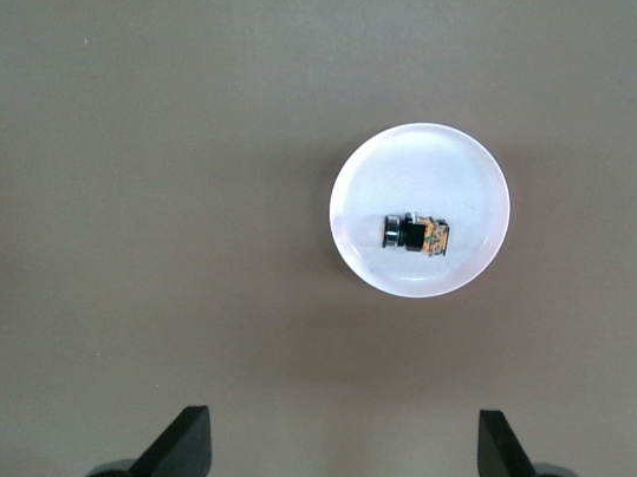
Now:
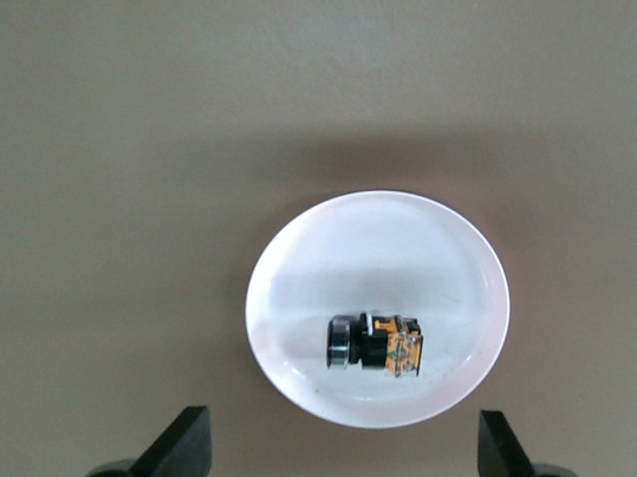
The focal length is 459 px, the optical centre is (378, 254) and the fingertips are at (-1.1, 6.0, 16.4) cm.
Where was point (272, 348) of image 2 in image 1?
[344, 236]
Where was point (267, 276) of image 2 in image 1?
[344, 184]
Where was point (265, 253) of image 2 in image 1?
[345, 164]
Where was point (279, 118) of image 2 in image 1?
[360, 72]
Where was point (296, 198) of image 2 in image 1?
[366, 129]
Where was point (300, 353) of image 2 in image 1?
[362, 242]
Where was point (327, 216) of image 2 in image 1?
[387, 141]
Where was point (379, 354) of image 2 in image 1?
[419, 238]
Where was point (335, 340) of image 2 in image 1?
[389, 228]
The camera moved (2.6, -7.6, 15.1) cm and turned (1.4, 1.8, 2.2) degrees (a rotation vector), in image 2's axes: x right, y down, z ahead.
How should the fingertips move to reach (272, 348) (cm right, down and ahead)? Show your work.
In image 1: (344, 236)
Lens distortion: small
Without the rotation = (344, 236) rotated by (-1.4, -1.8, -2.2) degrees = (329, 249)
Parallax in y = 249 - 348 = -99 px
Pixels from centre = 249 - 254 = -5 px
Depth = (focal length * move down - pixels from centre * move ahead) / parallax = (459 * (-7.6) - (-5) * 15.1) / (-99) = (-3488.4 - (-75.5)) / (-99) = -3412.9 / (-99) = 34.5 cm
Right of the camera = (x - centre x) * depth / focal length = (272 - 378) * 34.5 / 459 = -8.0 cm
Down from the camera = (y - centre y) * depth / focal length = (348 - 254) * 34.5 / 459 = 7.1 cm
From the fingertips = (right, down, depth) - fingertips = (-8.0, 7.1, 34.5) - (-1.1, 6.0, 16.4) = (-6.9, 1.1, 18.1) cm
Between the fingers? no
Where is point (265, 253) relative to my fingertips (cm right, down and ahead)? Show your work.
In image 1: (345, 164)
Lens distortion: small
Without the rotation = (345, 164) rotated by (-1.4, -1.8, -2.2) degrees = (327, 177)
Parallax in y = 177 - 253 = -76 px
Pixels from centre = 177 - 254 = -77 px
Depth = (focal length * move down - pixels from centre * move ahead) / parallax = (459 * (-7.6) - (-77) * 15.1) / (-76) = (-3488.4 - (-1162.7)) / (-76) = -2325.7 / (-76) = 30.6 cm
Right of the camera = (x - centre x) * depth / focal length = (265 - 378) * 30.6 / 459 = -7.5 cm
Down from the camera = (y - centre y) * depth / focal length = (253 - 254) * 30.6 / 459 = -0.1 cm
From the fingertips = (right, down, depth) - fingertips = (-7.5, -0.1, 30.6) - (-1.1, 6.0, 16.4) = (-6.4, -6.1, 14.2) cm
Between the fingers? no
